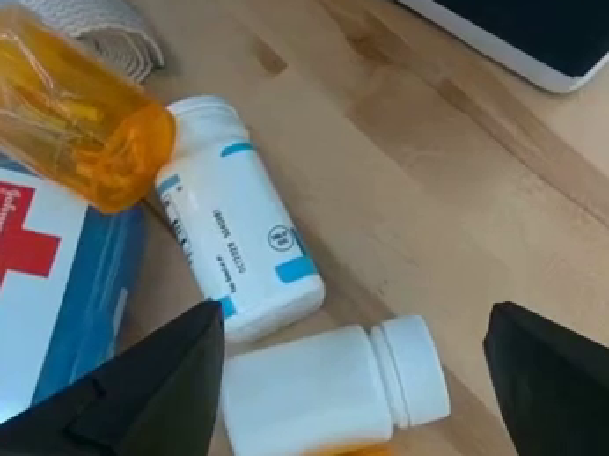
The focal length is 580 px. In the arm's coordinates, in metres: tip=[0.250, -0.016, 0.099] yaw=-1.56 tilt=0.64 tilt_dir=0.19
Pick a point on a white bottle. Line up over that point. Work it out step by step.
White bottle: pixel (317, 400)
Spot straight below the gripper: (381, 360)
Gap right in the picture ≈ -0.020 m
Gap up in the picture ≈ -0.012 m
Picture right, in the arm's axes = (cos(yaw), sin(yaw)) = (cos(-1.56), sin(-1.56)) = (0.011, -1.000)
Picture up, in the arm's axes = (-sin(yaw), cos(yaw)) = (1.000, 0.011)
Move = gap right × picture right + gap up × picture up = -0.020 × (0.011, -1.000) + (-0.012) × (1.000, 0.011) = (-0.012, 0.020) m
Target = tip + move = (0.250, -0.016) + (-0.012, 0.020) = (0.238, 0.004) m
Length of the move = √((-0.012)² + 0.020²) = 0.023 m
Lined up to begin with (within 0.02 m)? 0.023 ≥ 0.02, so no
